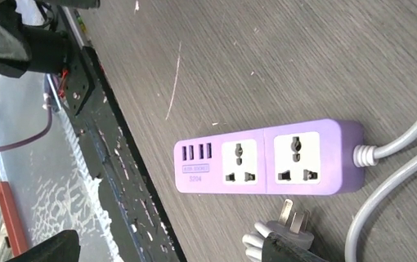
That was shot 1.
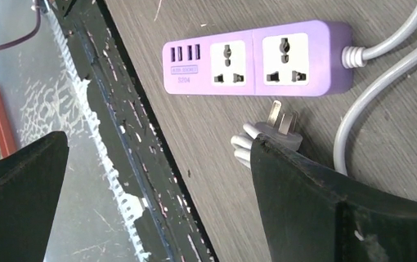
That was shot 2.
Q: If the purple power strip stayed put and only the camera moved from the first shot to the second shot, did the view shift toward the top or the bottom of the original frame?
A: the bottom
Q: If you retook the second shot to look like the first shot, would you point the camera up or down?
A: up
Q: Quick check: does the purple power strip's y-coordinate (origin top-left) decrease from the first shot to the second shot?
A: yes
